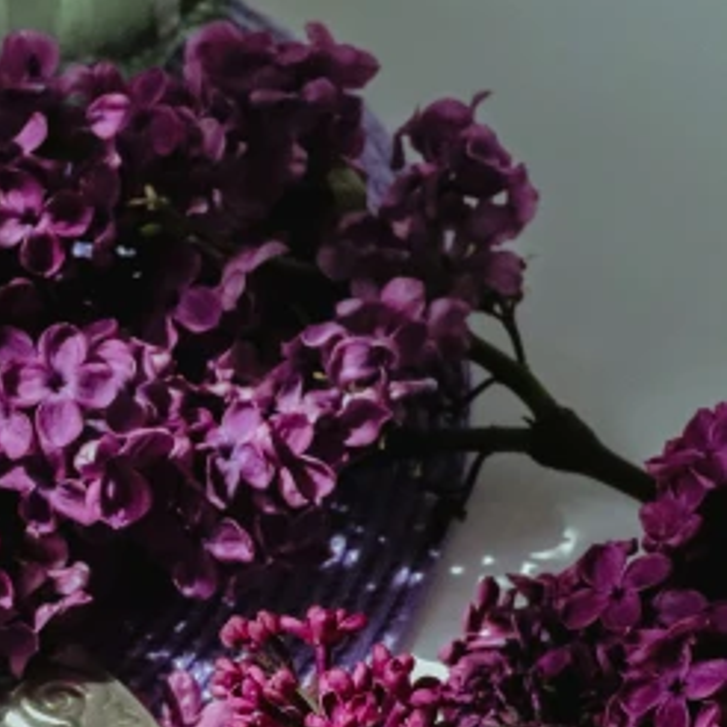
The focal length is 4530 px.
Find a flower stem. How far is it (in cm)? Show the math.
Position in the image: (551, 429)
Opposite edges: (471, 362), (645, 500)
Size in the image = √((645 − 471)² + (500 − 362)²) = 222 px
Real size ≈ 4.8 cm
Distance from the camera = focal length × real size / size in the image = 4530 × 4.8 / 222 = 97.9 cm
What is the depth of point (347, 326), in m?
0.936
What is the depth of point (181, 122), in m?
0.939
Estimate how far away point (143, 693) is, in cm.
96.2
